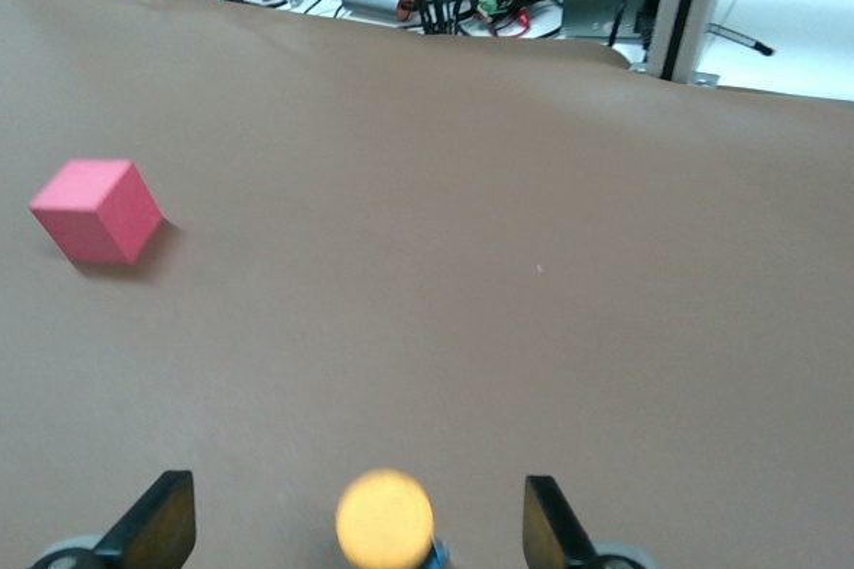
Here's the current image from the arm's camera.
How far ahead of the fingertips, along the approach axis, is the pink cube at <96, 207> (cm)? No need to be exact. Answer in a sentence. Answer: Moving straight along its axis, the tool tip reaches the level of the pink cube at <96, 207> after 25 cm.
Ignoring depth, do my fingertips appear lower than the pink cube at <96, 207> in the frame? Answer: Yes.
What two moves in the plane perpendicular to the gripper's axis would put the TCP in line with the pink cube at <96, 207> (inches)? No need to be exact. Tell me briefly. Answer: Go 8 in to the left and 4 in up.
